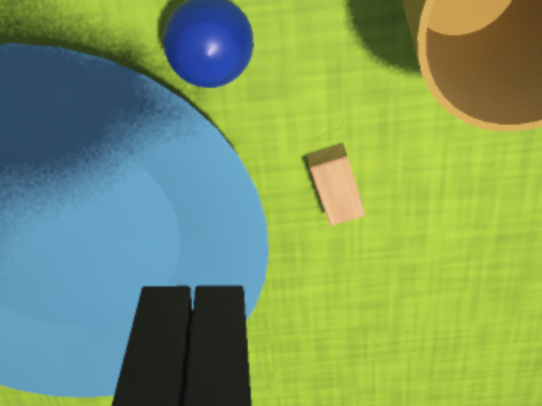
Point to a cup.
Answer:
(526, 10)

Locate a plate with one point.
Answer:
[35, 210]

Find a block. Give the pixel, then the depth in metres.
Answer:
(336, 184), 0.330 metres

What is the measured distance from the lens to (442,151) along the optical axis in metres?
0.342

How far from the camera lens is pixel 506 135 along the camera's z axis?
0.338 metres

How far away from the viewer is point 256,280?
363 mm

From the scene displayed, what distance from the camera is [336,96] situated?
0.321m

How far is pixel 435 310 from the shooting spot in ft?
1.336

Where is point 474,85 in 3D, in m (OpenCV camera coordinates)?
(0.089, -0.051, 0.264)

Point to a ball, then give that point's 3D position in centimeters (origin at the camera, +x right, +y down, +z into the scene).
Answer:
(208, 40), at (-2.7, -7.1, 25.9)

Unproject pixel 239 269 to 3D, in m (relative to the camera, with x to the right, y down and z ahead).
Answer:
(-0.019, 0.040, 0.361)

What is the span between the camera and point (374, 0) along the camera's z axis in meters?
0.294

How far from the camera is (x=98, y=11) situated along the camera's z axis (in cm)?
29.0

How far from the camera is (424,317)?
0.410 metres
